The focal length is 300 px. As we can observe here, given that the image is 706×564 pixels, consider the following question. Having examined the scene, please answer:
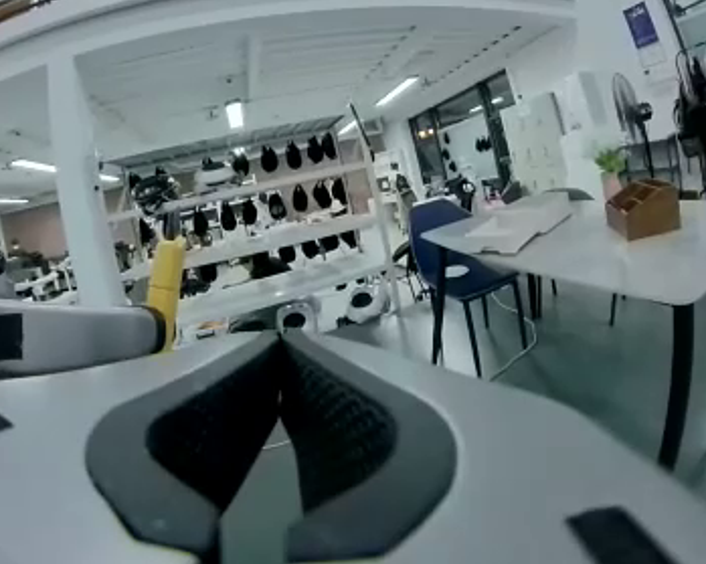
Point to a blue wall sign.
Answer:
(640,23)

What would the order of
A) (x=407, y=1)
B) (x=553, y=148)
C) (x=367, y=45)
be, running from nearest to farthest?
(x=407, y=1), (x=367, y=45), (x=553, y=148)

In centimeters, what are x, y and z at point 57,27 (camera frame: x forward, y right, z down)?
(100.2, -210.3, -168.1)

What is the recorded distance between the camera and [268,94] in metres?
3.654

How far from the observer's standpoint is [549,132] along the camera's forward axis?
344.4 centimetres

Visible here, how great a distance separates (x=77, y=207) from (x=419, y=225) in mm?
2187

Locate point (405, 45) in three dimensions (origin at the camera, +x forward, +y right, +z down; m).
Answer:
(3.041, 0.796, -2.811)

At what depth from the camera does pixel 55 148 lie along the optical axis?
129.7 cm

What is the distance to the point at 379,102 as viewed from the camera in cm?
459.5

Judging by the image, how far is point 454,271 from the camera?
175.6 centimetres

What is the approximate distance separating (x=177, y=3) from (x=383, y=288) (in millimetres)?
2789

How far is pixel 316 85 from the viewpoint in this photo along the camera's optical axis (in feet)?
12.683

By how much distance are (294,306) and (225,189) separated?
1.084 meters

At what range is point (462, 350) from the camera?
188.1 centimetres

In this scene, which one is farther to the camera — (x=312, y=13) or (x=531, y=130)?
(x=531, y=130)

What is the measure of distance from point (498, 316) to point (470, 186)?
4.024 ft

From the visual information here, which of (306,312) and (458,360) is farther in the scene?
(306,312)

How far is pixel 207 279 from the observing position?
2.596 m
